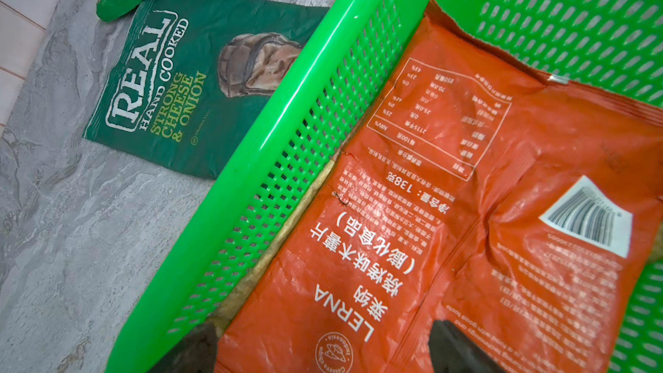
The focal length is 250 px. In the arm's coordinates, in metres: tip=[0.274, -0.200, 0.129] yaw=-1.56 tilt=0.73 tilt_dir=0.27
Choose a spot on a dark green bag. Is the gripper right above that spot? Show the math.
Dark green bag: pixel (212, 50)
Spot straight below the gripper: (349, 295)
Error right in the image ≈ -0.138 m
Error up in the image ≈ 0.215 m
Image right, in the arm's axes = (cos(yaw), sin(yaw)) = (cos(-1.56), sin(-1.56)) = (0.011, -1.000)
Image up, in the arm's axes = (-sin(yaw), cos(yaw)) = (1.000, 0.011)
Move = error right × image right + error up × image up = -0.138 × (0.011, -1.000) + 0.215 × (1.000, 0.011) = (0.213, 0.140) m
New position = tip + move = (0.274, -0.200) + (0.213, 0.140) = (0.487, -0.060) m
Distance to move = √(0.213² + 0.140²) = 0.255 m
Lined up (within 0.02 m)? 0.255 ≥ 0.02, so no
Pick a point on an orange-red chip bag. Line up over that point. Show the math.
Orange-red chip bag: pixel (484, 213)
Spot straight below the gripper: (349, 295)
Error right in the image ≈ 0.084 m
Error up in the image ≈ 0.047 m
Image right, in the arm's axes = (cos(yaw), sin(yaw)) = (cos(-1.56), sin(-1.56)) = (0.011, -1.000)
Image up, in the arm's axes = (-sin(yaw), cos(yaw)) = (1.000, 0.011)
Move = error right × image right + error up × image up = 0.084 × (0.011, -1.000) + 0.047 × (1.000, 0.011) = (0.048, -0.083) m
New position = tip + move = (0.274, -0.200) + (0.048, -0.083) = (0.322, -0.283) m
Distance to move = √(0.048² + (-0.083)²) = 0.096 m
Lined up before the move (within 0.02 m)? 0.096 ≥ 0.02, so no
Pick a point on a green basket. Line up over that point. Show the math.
Green basket: pixel (590, 16)
Spot straight below the gripper: (349, 295)
Error right in the image ≈ 0.155 m
Error up in the image ≈ 0.158 m
Image right, in the arm's axes = (cos(yaw), sin(yaw)) = (cos(-1.56), sin(-1.56)) = (0.011, -1.000)
Image up, in the arm's axes = (-sin(yaw), cos(yaw)) = (1.000, 0.011)
Move = error right × image right + error up × image up = 0.155 × (0.011, -1.000) + 0.158 × (1.000, 0.011) = (0.160, -0.153) m
New position = tip + move = (0.274, -0.200) + (0.160, -0.153) = (0.434, -0.353) m
Distance to move = √(0.160² + (-0.153)²) = 0.221 m
Lined up before the move (within 0.02 m)? 0.221 ≥ 0.02, so no
